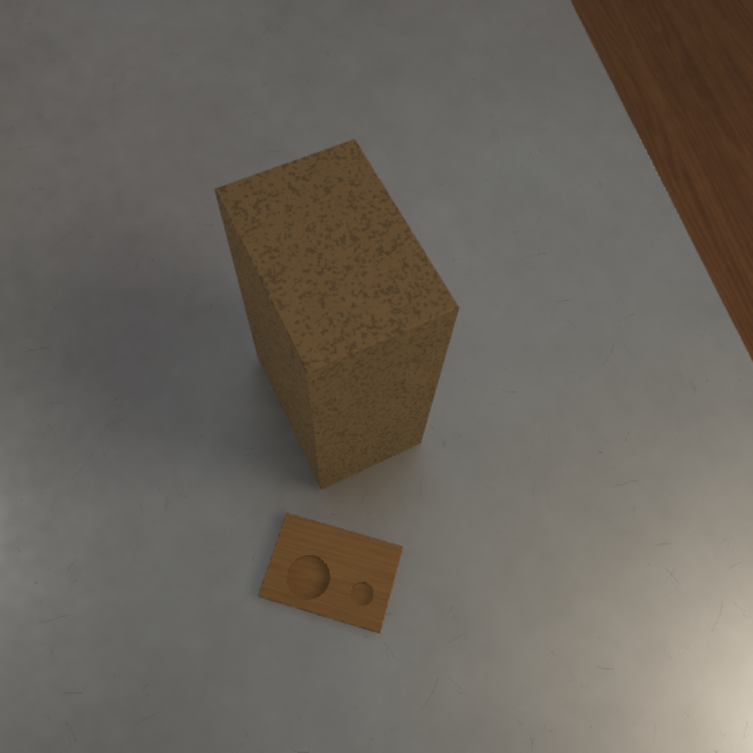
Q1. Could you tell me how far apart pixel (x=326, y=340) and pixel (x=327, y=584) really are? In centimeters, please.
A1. ~24.5 cm.

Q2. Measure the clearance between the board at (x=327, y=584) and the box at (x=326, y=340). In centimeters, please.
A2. ~2.7 cm.

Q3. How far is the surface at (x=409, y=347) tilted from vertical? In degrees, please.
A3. ~0°.

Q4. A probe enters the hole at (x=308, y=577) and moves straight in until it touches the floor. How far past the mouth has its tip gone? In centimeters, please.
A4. ~0.6 cm.

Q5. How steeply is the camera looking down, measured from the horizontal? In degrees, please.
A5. ~65°.

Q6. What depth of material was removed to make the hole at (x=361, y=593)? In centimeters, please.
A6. ~0.4 cm.

